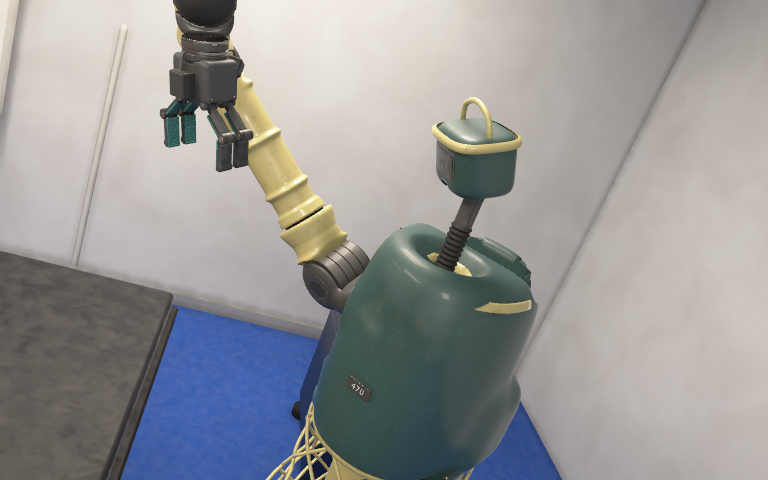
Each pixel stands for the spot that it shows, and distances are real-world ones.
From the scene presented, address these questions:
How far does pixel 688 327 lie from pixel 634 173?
100.6cm

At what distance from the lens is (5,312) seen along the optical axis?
146.0cm

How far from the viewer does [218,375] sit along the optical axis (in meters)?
3.05

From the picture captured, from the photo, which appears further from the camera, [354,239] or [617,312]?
[354,239]

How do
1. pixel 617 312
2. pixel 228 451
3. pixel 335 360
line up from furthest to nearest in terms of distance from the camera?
pixel 617 312 > pixel 228 451 > pixel 335 360

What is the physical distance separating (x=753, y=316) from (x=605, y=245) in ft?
3.62

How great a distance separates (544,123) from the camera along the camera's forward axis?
3.38 meters

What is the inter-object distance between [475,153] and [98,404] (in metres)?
0.92

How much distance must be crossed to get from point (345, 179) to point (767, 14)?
2.11 meters

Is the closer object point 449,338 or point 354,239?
point 449,338

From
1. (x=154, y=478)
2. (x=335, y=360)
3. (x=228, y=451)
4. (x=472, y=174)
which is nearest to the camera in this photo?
(x=472, y=174)

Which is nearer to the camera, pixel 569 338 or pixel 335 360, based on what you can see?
pixel 335 360

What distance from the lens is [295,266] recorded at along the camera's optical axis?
3.52 metres

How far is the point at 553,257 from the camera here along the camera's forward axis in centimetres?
371.3

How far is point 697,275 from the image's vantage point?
277.1 centimetres

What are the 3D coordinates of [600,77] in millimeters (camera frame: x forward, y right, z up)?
(3325, 1143, 858)

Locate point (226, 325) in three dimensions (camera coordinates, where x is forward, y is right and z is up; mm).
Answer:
(3474, -869, -472)

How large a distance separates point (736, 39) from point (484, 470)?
93.84 inches

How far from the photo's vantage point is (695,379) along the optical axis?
2.62 meters

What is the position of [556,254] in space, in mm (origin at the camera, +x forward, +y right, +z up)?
(3707, 1016, -85)

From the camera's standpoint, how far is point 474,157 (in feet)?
3.62

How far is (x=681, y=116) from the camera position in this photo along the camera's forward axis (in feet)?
10.41

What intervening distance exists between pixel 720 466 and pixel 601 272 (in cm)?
126.5
